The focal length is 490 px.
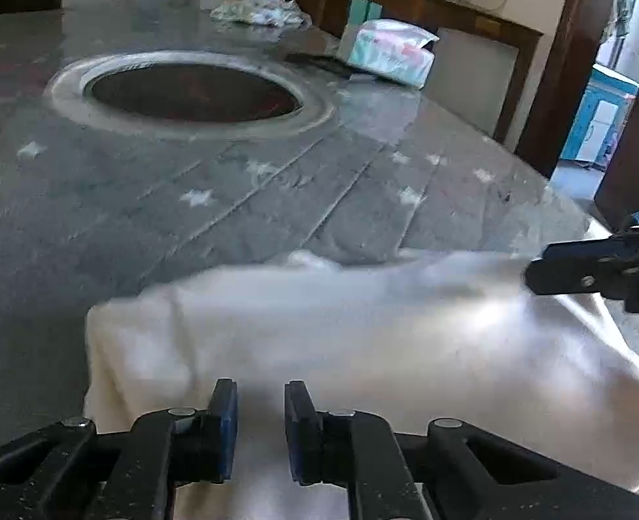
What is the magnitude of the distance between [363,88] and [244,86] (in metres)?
0.165

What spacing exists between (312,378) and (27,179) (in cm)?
24.9

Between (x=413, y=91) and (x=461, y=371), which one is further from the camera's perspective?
(x=413, y=91)

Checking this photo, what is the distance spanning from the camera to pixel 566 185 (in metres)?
2.494

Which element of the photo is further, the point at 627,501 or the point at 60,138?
the point at 60,138

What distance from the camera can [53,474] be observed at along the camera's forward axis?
0.211 feet

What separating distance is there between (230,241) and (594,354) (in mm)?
212

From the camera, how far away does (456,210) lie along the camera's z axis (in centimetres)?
37.8

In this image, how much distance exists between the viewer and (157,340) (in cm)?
17.1

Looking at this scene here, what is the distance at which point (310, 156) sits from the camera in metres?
0.397

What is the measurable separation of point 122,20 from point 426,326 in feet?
2.701

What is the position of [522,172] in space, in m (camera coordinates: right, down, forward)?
(0.227, -0.096, 0.499)

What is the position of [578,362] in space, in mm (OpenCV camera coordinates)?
(132, 50, 216)

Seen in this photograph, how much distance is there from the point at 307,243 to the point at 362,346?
113 mm

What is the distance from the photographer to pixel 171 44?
647 mm

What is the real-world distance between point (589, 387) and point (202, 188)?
26.3cm

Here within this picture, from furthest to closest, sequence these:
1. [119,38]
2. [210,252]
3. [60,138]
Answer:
[119,38] → [60,138] → [210,252]

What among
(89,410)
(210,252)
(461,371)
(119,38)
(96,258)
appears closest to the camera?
(89,410)

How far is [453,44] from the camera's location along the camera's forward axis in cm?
246.2

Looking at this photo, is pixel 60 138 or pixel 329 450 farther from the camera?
pixel 60 138

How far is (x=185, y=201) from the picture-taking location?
30.2 centimetres

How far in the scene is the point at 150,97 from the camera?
0.455m

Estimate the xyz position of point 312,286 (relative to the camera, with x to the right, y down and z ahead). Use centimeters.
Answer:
(-0.3, 1.1, 21.0)
